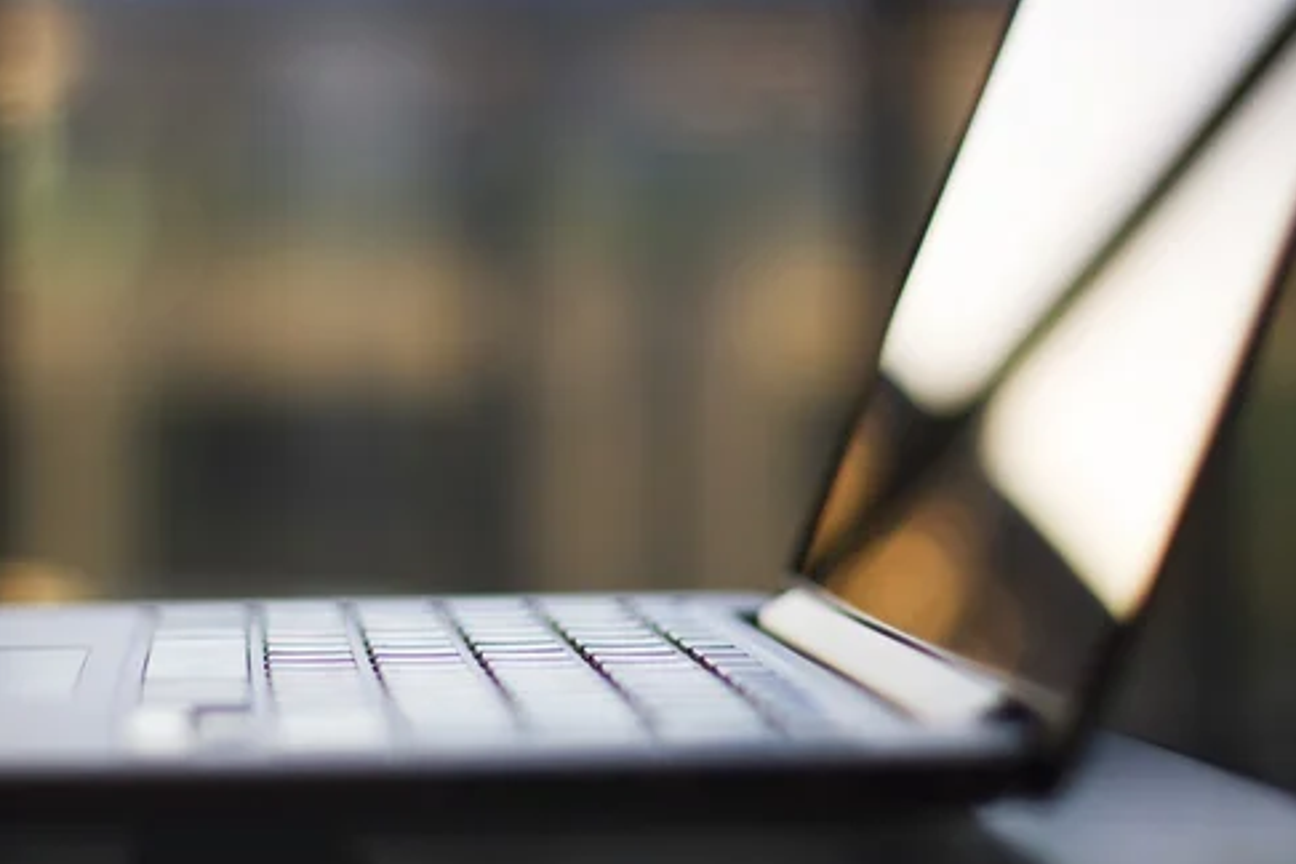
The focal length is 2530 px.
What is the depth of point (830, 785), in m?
0.34
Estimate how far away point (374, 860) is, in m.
0.37
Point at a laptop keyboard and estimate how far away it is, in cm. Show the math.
Pixel: (454, 678)
Edge pixels: (145, 678), (801, 689)
Size in pixels = √((801 − 145)² + (689 − 678)²) = 656 px
Physical size ≈ 10.6 cm
Depth = focal length × physical size ÷ size in pixels = 2530 × 10.6 ÷ 656 = 40.9 cm
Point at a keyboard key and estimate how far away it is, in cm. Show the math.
Pixel: (332, 732)
Edge pixels: (273, 729), (390, 734)
Size in pixels = √((390 − 273)² + (734 − 729)²) = 117 px
Physical size ≈ 1.6 cm
Depth = focal length × physical size ÷ size in pixels = 2530 × 1.6 ÷ 117 = 34.6 cm
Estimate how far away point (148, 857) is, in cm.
36.9
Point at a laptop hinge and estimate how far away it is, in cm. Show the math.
Pixel: (878, 660)
Edge pixels: (764, 604), (993, 713)
Size in pixels = √((993 − 764)² + (713 − 604)²) = 254 px
Physical size ≈ 4.2 cm
Depth = focal length × physical size ÷ size in pixels = 2530 × 4.2 ÷ 254 = 41.8 cm
